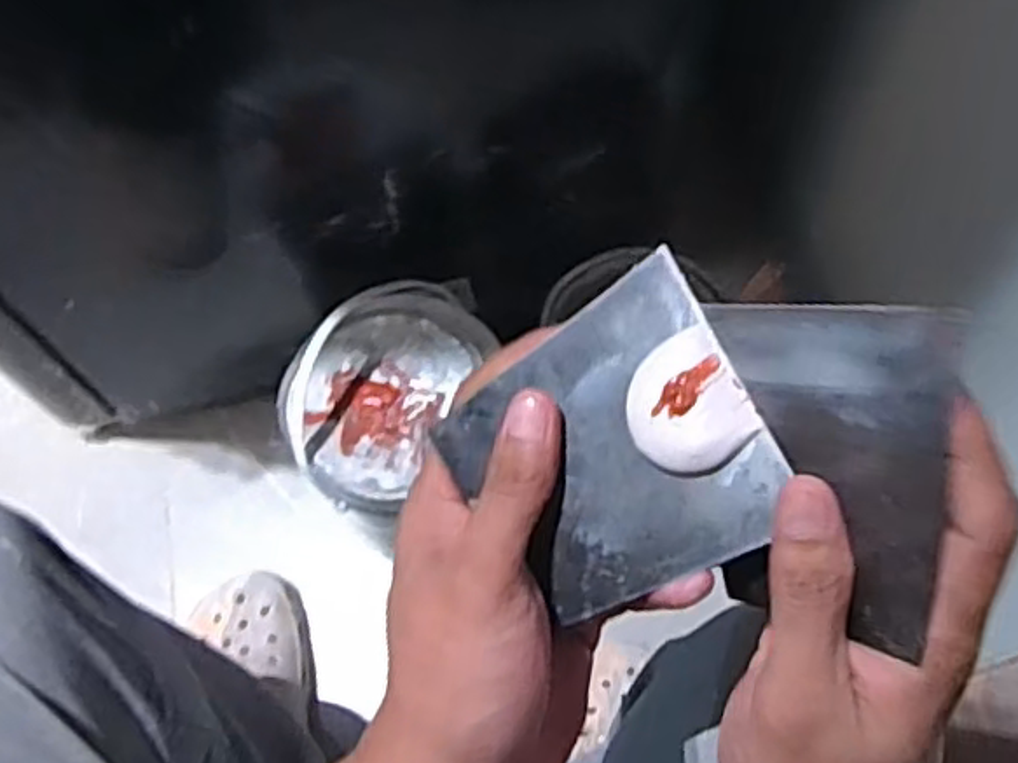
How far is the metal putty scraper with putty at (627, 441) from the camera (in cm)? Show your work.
Endpoints: (462, 494), (715, 307)
Real size ≈ 10.1 cm
Apparent size = sqrt((715 - 462)^2 + (494 - 307)^2) = 315 px
Focal length ≈ 990 px
Depth = focal length * real size / apparent size = 990 * 10.1 / 315 = 31.7 cm
